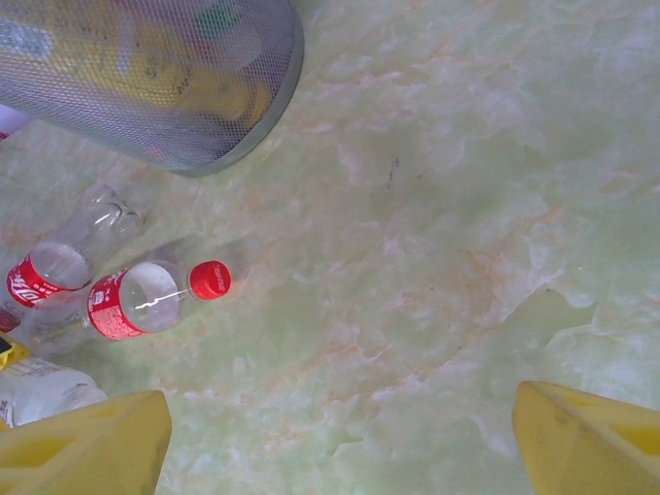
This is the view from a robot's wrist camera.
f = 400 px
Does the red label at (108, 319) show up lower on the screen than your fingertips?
No.
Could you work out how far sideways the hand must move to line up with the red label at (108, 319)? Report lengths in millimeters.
Approximately 190 millimeters to the left.
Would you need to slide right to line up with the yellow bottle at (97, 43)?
no
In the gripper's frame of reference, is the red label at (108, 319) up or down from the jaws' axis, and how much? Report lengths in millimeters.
The up/down move of the end effector in its own frame that lines it up with the red label at (108, 319) is 122 millimeters down.
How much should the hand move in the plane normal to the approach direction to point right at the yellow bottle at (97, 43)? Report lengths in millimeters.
It's 144 millimeters to the left and 84 millimeters up in the gripper's frame.
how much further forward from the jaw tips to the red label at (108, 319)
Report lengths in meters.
The red label at (108, 319): 0.209 meters.
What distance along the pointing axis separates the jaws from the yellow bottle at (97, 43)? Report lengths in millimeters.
199 millimeters ahead.
